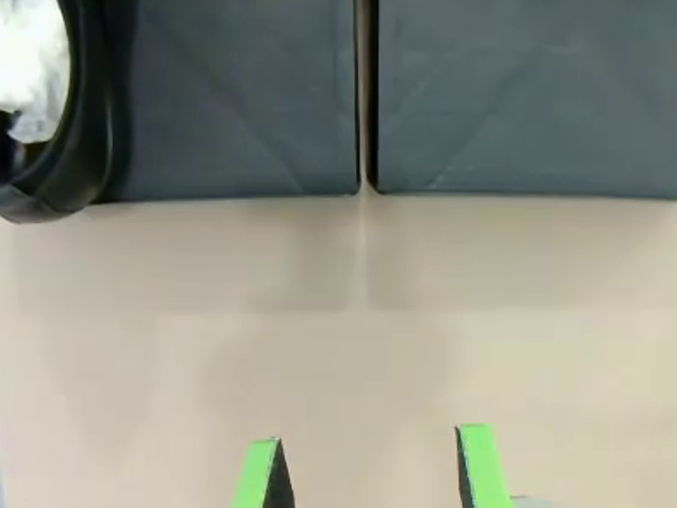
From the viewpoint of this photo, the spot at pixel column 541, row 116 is 0.309 meters away.
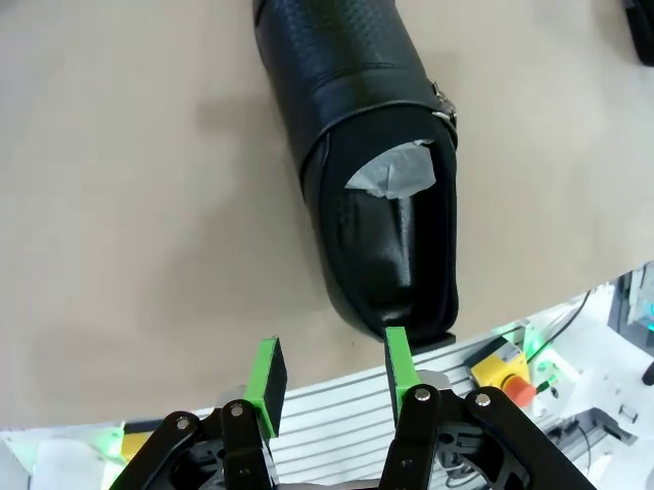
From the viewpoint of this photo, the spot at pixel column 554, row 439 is 0.631 meters away.
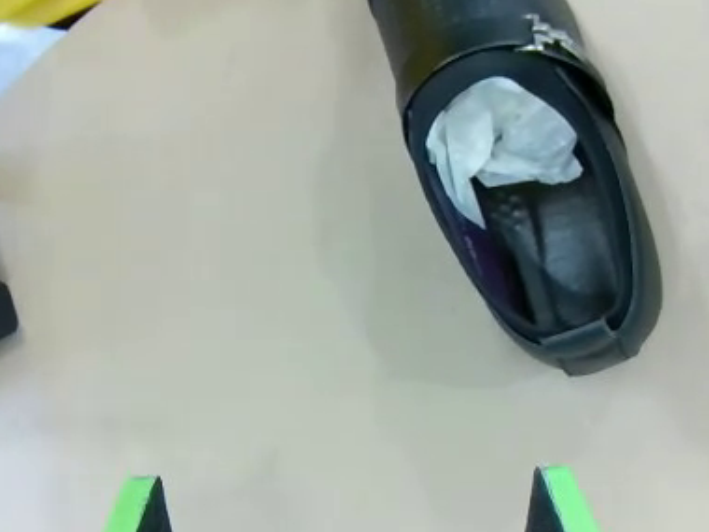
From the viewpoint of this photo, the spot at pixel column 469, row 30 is 0.255 meters away.
